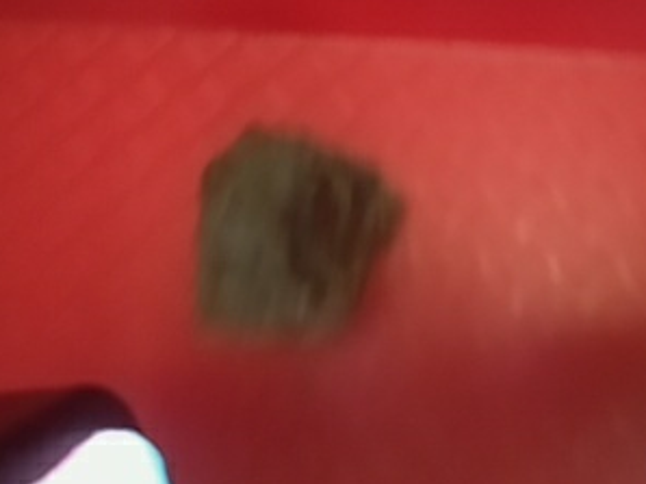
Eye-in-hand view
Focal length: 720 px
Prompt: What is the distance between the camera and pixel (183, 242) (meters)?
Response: About 0.126 m

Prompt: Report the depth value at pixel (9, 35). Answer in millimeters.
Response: About 134 mm

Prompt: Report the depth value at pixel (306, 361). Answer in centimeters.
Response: About 12.0 cm

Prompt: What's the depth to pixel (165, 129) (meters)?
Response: About 0.128 m

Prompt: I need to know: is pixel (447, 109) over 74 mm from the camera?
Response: Yes

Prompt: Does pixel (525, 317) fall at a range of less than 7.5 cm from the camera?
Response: No

